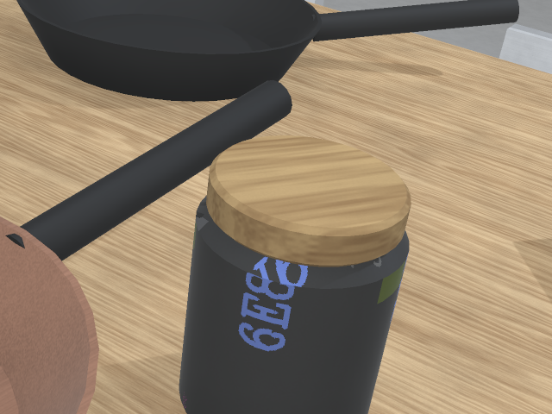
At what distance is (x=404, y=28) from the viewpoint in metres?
0.685

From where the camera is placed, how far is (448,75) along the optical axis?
729mm

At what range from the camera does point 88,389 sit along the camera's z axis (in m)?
0.269

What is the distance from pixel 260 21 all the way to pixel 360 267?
499 millimetres

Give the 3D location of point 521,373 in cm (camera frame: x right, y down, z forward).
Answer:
(11.2, 7.6, 37.9)

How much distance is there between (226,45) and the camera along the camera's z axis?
2.321ft

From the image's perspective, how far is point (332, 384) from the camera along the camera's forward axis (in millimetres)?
291

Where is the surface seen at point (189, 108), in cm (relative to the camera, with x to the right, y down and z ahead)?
(-6.2, -7.0, 59.1)

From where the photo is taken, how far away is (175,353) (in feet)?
1.179

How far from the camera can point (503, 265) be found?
460 mm

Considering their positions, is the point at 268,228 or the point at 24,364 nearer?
the point at 268,228

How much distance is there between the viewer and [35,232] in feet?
1.133

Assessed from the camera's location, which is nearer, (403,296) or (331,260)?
(331,260)

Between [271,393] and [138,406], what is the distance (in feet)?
0.220

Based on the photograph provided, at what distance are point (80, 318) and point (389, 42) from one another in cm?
55.4

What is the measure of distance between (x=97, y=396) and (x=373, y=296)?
125 millimetres

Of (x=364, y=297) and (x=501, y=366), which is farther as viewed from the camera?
(x=501, y=366)
